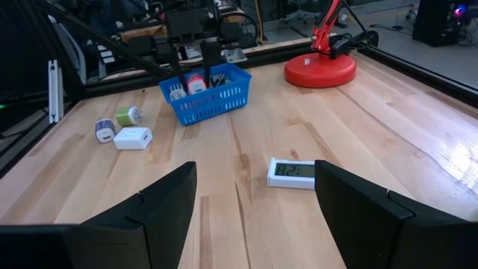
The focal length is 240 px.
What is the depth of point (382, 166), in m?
0.28
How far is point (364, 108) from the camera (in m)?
0.39
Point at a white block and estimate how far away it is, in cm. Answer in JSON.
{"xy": [133, 138], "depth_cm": 38.1}
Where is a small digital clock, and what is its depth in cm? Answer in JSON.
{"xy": [291, 174], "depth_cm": 27.7}
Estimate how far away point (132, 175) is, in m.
0.34
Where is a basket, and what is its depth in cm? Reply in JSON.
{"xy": [202, 105], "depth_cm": 41.4}
